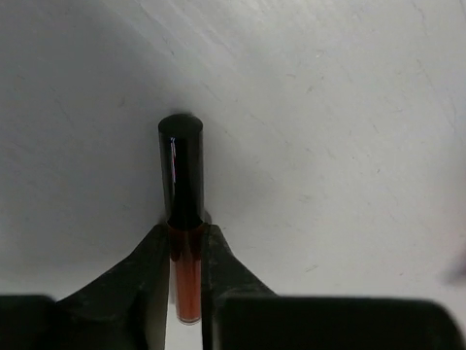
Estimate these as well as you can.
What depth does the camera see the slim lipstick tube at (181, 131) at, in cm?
11.1 cm
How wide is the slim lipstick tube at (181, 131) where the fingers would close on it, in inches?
0.5 in
